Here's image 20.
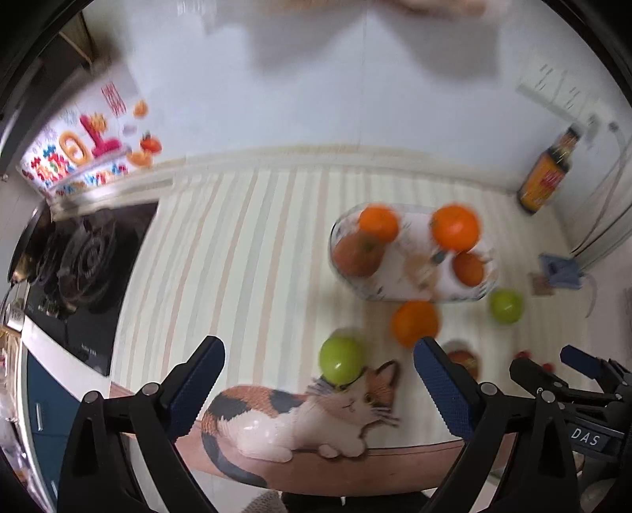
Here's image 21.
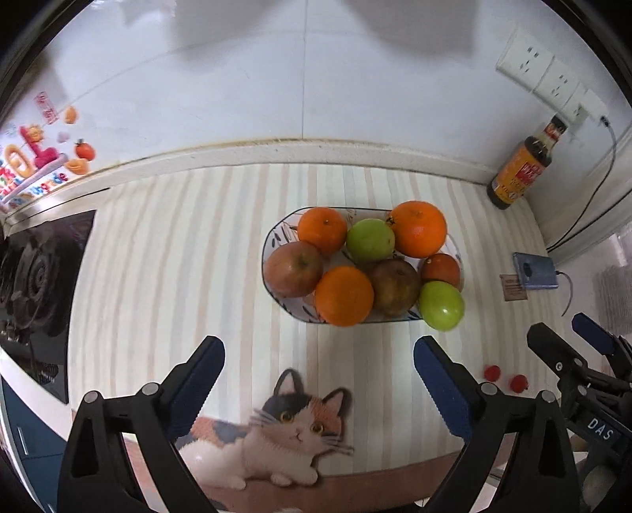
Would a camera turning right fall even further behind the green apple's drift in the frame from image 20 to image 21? no
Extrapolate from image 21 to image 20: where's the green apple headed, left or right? left
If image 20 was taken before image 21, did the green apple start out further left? yes
